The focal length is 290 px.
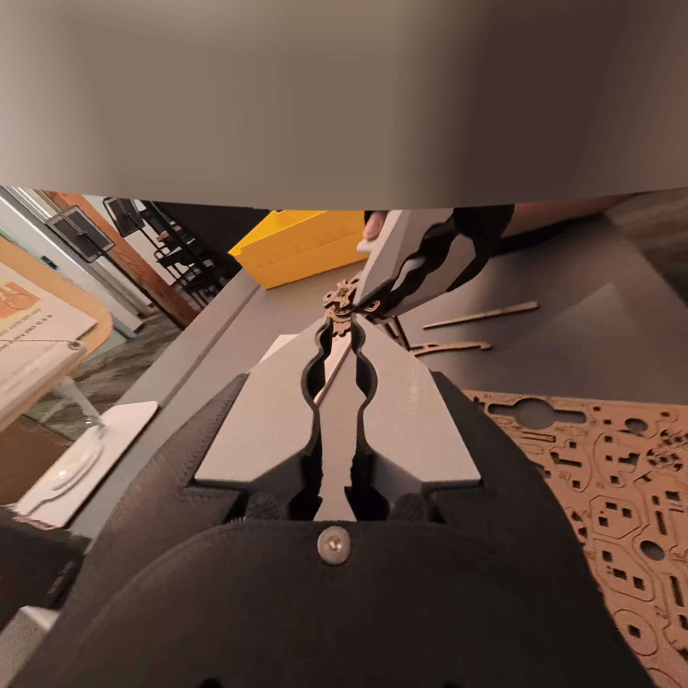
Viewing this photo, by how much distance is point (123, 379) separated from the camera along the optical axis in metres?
2.805

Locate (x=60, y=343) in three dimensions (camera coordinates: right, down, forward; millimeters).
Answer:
(-346, 0, 352)

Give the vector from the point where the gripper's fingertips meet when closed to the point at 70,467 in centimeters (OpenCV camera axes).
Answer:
(-38.8, 19.0, 25.7)

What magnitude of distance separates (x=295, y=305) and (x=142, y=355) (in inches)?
129.34

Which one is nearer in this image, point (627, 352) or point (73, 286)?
point (627, 352)

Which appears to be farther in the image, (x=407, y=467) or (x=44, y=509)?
(x=44, y=509)

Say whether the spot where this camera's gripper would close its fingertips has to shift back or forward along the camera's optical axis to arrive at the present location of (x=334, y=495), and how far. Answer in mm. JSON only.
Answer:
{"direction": "forward", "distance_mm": 66}

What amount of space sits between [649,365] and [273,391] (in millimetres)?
242

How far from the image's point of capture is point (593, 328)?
223mm

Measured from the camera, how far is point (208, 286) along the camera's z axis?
7.756 feet

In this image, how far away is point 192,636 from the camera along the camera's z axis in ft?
0.134

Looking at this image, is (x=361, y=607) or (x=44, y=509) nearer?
(x=361, y=607)

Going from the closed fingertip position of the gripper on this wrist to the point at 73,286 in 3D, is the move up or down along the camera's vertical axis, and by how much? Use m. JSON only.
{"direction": "up", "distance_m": 0.064}

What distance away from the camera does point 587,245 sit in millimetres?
291

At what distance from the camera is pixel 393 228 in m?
0.167

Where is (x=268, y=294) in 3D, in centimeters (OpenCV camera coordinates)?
(-15.8, -10.4, 60.0)

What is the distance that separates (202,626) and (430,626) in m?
0.033

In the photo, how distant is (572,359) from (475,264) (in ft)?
0.332

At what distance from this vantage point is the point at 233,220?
1.091 meters

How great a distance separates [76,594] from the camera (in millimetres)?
48

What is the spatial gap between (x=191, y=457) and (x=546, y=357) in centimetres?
24.8

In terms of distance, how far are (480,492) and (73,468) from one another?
1.794 ft

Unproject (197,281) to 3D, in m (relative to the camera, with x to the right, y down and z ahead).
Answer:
(-1.254, -0.533, 2.473)

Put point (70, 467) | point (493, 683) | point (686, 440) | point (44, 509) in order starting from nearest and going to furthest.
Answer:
point (493, 683)
point (686, 440)
point (44, 509)
point (70, 467)

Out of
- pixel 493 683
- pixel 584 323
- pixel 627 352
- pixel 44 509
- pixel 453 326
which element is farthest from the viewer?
pixel 44 509

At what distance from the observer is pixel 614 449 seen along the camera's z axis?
16.3cm

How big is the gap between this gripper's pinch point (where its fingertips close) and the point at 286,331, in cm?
30.6
